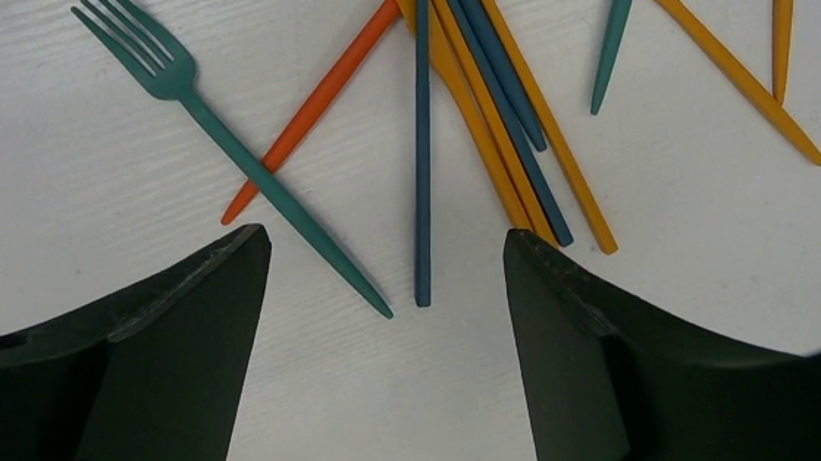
**Question:** Measured against the teal fork @ (246, 165), does the orange knife @ (692, 18) sit left or right in the frame?
A) left B) right
**Answer:** B

**Question:** Horizontally in the photo, is the path from the orange knife @ (692, 18) to the orange fork @ (362, 53) to the right or to the left?
A) left B) right
**Answer:** A

**Question:** Please state whether the teal fork @ (246, 165) is down or up from the orange knife @ (692, 18) in the image frame.
A) down B) up
**Answer:** A

**Question:** Direction in the image for moving the orange fork @ (362, 53) to the teal fork @ (246, 165)? Select up or down.
A) up B) down
**Answer:** B

